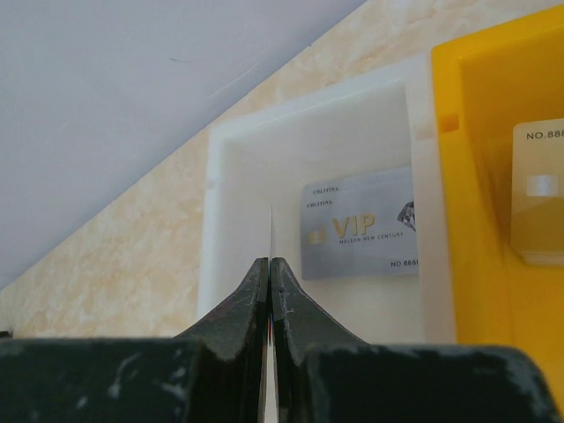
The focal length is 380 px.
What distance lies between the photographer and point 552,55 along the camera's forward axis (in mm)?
135

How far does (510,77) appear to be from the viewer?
0.146m

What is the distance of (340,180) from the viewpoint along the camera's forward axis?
23.8cm

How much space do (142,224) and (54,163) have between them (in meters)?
0.096

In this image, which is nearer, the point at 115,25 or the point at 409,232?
the point at 409,232

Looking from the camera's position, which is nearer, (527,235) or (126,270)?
(527,235)

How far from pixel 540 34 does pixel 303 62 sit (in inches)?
7.44

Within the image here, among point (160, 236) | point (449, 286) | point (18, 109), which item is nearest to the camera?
point (449, 286)

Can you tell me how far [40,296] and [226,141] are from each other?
1.270 feet

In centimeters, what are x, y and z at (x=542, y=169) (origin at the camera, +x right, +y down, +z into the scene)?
(10.3, -1.7, 15.0)

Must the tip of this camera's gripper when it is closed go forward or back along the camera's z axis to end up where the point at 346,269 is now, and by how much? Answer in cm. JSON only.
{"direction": "forward", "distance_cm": 7.9}

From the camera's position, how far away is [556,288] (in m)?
0.170

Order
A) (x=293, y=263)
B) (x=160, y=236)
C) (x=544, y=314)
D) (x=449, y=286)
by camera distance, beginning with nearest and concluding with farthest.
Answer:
(x=449, y=286)
(x=544, y=314)
(x=293, y=263)
(x=160, y=236)

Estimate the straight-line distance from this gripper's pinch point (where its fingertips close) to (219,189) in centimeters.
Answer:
7.0

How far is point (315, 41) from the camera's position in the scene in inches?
11.81

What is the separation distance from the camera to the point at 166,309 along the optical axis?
32.0cm

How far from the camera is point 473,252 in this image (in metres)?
0.127

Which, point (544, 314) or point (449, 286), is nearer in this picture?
point (449, 286)

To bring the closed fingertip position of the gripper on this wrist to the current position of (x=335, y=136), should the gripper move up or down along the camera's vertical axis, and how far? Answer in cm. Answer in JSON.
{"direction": "up", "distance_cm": 6.0}

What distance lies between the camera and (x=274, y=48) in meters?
0.299

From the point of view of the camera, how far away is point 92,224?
0.421m

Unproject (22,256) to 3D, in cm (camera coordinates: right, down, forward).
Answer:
(-32.3, 5.5, 47.0)

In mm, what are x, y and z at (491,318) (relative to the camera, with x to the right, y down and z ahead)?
(70, 36, 127)

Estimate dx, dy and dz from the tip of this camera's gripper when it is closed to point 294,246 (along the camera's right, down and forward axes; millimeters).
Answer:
(13, 2, 104)

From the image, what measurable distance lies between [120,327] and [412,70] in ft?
1.076

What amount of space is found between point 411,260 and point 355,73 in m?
0.137

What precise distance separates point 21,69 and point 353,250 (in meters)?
0.255
